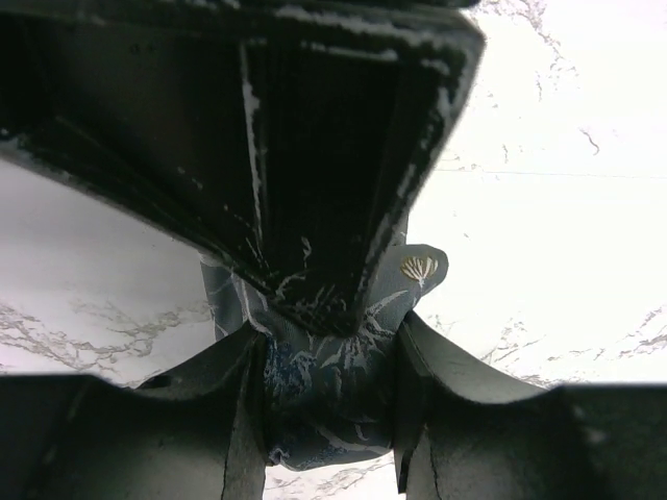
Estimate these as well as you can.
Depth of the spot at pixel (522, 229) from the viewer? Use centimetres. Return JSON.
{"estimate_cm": 16.7}
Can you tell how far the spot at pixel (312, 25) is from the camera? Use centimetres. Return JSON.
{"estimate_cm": 4.1}
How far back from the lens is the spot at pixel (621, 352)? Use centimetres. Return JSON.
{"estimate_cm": 19.4}
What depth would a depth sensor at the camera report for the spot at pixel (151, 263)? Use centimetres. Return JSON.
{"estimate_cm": 15.0}
